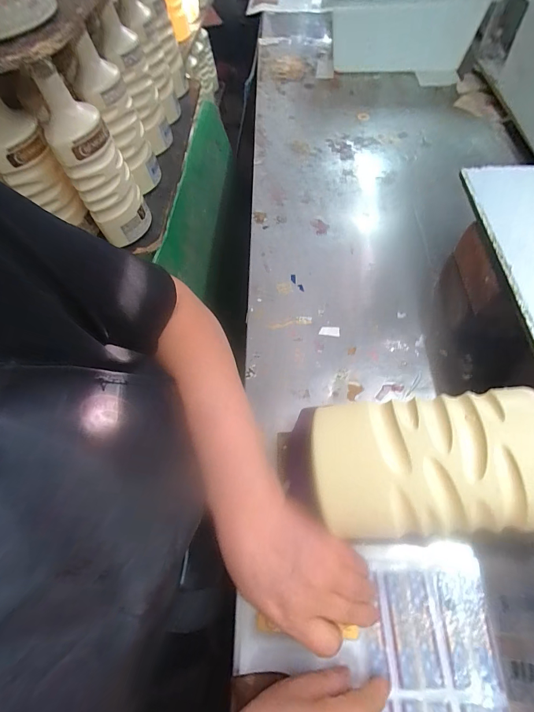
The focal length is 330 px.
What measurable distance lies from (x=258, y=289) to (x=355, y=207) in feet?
0.85

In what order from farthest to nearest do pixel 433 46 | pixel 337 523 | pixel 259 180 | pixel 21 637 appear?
pixel 433 46, pixel 259 180, pixel 337 523, pixel 21 637

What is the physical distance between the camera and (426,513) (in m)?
0.24

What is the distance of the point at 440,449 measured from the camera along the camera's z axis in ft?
0.79

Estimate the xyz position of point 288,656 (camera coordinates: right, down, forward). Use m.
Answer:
(0.020, 0.271, 0.301)

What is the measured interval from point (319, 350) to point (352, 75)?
76.3 centimetres

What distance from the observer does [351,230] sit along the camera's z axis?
578 mm

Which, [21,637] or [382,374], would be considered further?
[382,374]

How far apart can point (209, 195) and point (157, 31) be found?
27.4 cm

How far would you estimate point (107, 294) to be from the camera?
0.843 feet

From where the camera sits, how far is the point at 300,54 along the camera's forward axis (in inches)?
33.32

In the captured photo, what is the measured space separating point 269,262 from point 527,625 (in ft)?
1.70

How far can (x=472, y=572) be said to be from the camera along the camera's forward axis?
324 mm

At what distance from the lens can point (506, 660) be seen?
0.30 m

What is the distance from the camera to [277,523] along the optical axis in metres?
0.28

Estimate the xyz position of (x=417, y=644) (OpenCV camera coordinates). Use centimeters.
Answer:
(13.6, 26.1, 30.3)

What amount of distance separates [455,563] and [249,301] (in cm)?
39.6

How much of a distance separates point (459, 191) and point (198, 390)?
59.5cm

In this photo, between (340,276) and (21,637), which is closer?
(21,637)

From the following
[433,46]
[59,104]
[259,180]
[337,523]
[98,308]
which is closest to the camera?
[98,308]

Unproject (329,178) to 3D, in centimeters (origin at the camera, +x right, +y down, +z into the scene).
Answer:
(12.2, -34.4, 64.8)

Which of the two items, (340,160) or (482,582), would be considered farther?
(340,160)

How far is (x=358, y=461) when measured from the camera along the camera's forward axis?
275 mm
